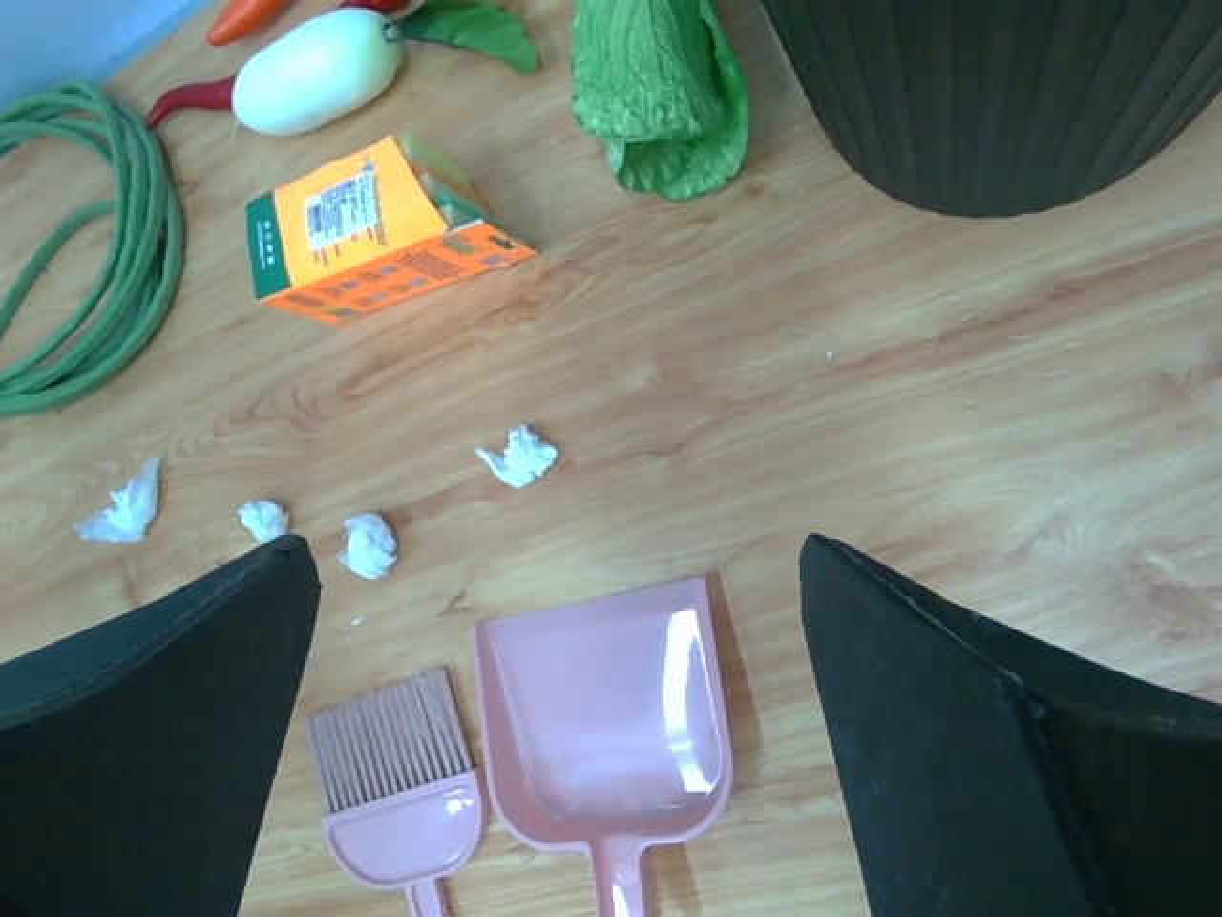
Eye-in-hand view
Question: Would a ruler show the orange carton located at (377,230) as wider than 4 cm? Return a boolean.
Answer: True

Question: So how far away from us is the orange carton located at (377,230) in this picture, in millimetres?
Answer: Approximately 455 mm.

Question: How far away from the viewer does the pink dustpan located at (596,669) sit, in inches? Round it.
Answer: Approximately 18 in.

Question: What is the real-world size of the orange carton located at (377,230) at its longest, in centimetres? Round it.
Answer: Approximately 14 cm.

